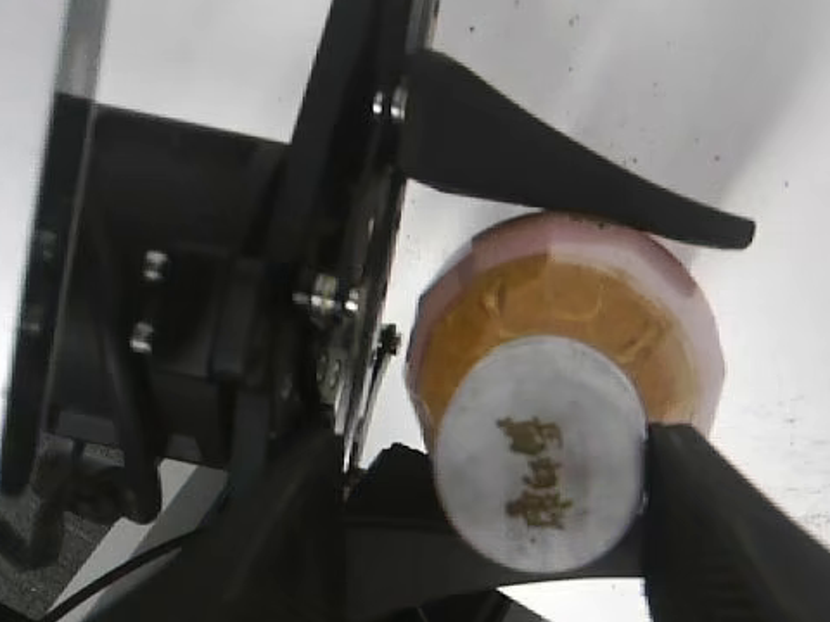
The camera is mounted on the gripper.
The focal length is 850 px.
Q1. Determine, in the wrist camera frame, whether the TCP must shift up or down to point straight at the cap @ 538,458.
A1. Up in the wrist-cam view.

Q2. How far laterally do the gripper fingers have to travel to be aligned with the cap @ 538,458? No need to be exact.
A2. Should be 6 mm right.

